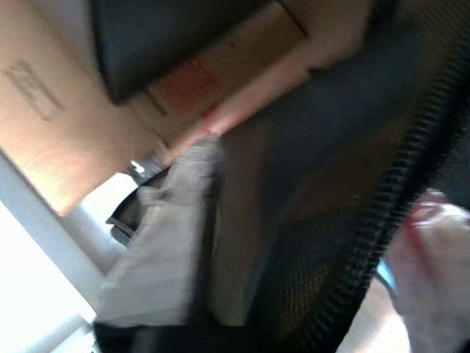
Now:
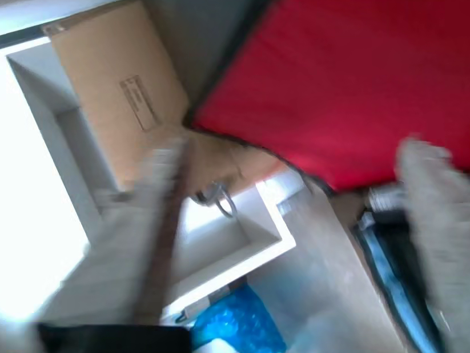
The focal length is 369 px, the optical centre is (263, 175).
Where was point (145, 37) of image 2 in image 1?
[21, 14]
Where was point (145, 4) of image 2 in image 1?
out of view
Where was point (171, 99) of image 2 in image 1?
[68, 78]
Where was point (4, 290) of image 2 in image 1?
out of view
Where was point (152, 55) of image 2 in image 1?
[34, 33]
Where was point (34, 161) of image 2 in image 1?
out of view
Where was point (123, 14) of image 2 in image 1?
out of view
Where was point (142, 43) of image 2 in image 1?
[19, 22]
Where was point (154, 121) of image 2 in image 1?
[56, 107]
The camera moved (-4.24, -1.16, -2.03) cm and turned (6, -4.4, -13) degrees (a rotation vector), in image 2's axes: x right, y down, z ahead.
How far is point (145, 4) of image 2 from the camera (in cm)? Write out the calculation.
Same point in image 1: out of view, so can't triangulate
Estimated depth ≈ 42.9 cm
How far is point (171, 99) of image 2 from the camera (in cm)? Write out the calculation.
Same point in image 1: (68, 78)
Lens distortion: small
With the camera's turn undone = (68, 78) rotated by (-6, 4.4, 13) degrees = (128, 85)
Shift in x = 128 - 171 = -43 px
Pixels from centre = 128 - 263 = -135 px
Depth = (focal length · move right - pixels from centre · move ahead) / shift = (369 · (-4.24) - (-135) · (-2.03)) / (-43) = (-1564.56 - 274.05) / (-43) = -1838.61 / (-43) = 42.8 cm
